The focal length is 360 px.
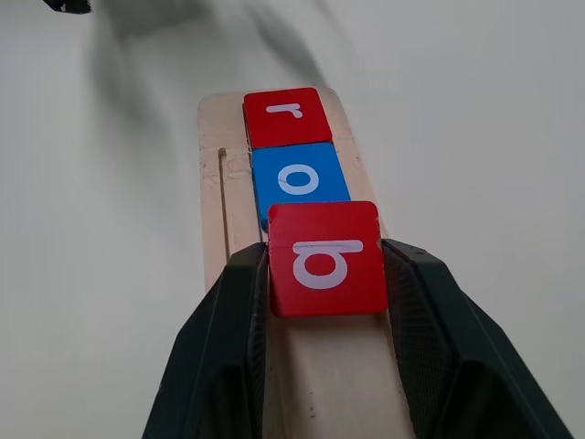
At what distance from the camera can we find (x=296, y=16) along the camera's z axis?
21.2 centimetres

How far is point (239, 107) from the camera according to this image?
0.478ft

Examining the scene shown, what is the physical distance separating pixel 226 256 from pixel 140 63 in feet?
0.447

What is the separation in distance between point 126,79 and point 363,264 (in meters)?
0.165

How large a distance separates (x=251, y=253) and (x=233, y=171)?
0.144 feet

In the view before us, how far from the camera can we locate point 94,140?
0.164 m

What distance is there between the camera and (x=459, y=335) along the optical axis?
0.205 ft

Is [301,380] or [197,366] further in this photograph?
[301,380]

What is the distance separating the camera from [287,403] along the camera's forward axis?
3.54 inches

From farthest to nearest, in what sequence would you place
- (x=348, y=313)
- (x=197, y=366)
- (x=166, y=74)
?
(x=166, y=74) > (x=348, y=313) > (x=197, y=366)

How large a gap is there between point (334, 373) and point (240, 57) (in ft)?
0.547

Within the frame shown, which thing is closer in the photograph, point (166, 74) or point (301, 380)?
point (301, 380)

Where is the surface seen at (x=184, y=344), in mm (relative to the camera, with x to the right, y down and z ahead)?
(-18, 22, 64)

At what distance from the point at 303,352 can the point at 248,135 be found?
81 mm

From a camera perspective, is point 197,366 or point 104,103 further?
point 104,103

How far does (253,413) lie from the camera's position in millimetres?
65

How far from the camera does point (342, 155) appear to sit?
0.138 metres

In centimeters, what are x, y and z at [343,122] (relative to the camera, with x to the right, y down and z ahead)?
(2.3, -4.0, 14.8)

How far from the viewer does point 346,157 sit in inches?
5.43

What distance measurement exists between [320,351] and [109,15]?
0.227 meters

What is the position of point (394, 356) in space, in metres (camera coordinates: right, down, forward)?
(0.028, 0.036, 0.094)

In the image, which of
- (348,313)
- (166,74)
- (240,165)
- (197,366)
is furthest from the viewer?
(166,74)

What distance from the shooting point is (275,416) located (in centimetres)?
8.9
